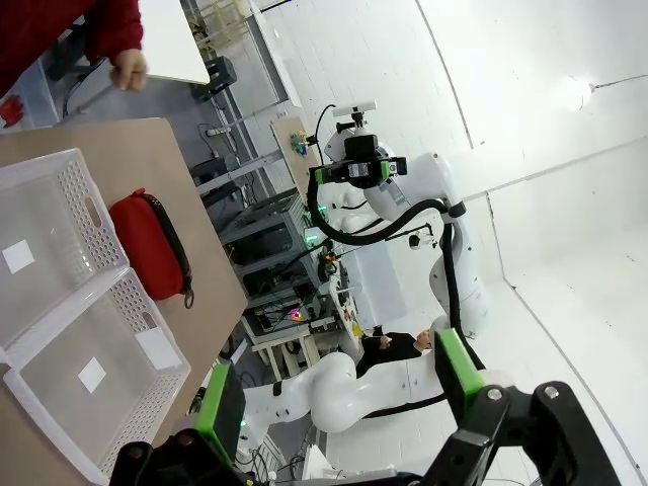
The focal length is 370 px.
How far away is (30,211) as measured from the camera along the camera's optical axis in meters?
0.422

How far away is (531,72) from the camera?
10.695 feet

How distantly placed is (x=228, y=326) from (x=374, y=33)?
358.8 cm

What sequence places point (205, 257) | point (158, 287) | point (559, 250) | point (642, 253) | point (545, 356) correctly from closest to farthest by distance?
1. point (158, 287)
2. point (205, 257)
3. point (545, 356)
4. point (642, 253)
5. point (559, 250)

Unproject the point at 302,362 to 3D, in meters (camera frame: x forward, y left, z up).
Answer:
(3.076, 0.202, -0.980)

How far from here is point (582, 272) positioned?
3.472 m

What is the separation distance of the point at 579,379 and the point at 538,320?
3.112 ft

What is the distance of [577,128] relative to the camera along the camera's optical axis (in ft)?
11.071

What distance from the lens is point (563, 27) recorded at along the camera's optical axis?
2.961 m

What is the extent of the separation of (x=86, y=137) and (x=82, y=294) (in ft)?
1.072

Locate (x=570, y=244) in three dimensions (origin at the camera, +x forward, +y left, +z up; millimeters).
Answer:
(3898, -3061, 62)

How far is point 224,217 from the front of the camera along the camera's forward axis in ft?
10.170

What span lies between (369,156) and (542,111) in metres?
3.892

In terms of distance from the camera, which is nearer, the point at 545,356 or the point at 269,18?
the point at 545,356

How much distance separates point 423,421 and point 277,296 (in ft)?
5.273

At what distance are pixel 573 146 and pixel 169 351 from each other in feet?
14.694

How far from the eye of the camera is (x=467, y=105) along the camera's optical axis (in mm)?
3545

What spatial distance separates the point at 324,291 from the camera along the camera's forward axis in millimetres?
2707

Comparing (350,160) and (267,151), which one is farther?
(267,151)

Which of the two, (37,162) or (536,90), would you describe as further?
(536,90)

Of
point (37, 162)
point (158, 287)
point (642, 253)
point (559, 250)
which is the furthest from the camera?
point (559, 250)

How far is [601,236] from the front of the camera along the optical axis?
377.3cm

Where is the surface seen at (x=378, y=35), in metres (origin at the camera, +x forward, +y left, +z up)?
(3.408, -0.553, 2.250)
